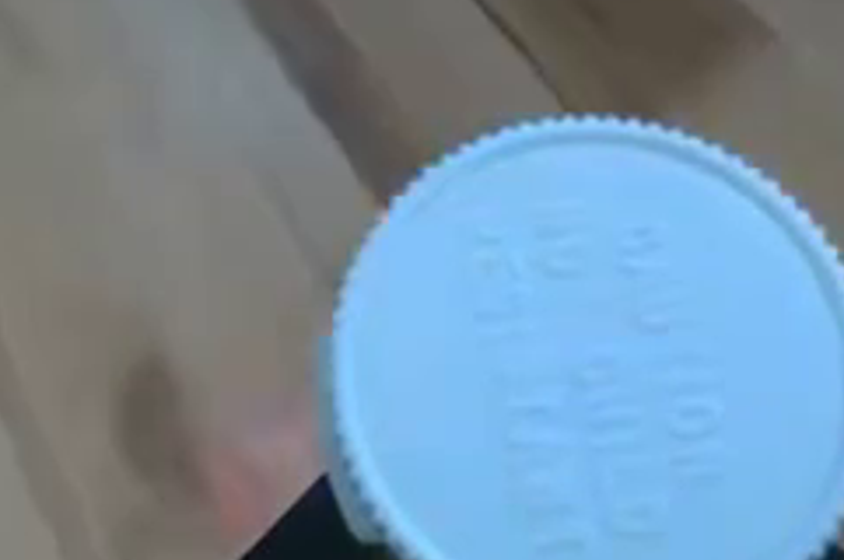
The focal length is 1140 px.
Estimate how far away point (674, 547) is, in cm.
6.3
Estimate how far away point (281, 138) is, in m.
0.260
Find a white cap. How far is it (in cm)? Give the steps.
Pixel: (604, 362)
Edge pixels: (383, 221), (820, 549)
Span in the image = √((820 - 383)² + (549 - 221)²) = 546 px
True span ≈ 3.1 cm
Distance from the camera = focal length · true span / span in the image = 1140 · 3.1 / 546 = 6.5 cm
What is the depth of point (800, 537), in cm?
6.3
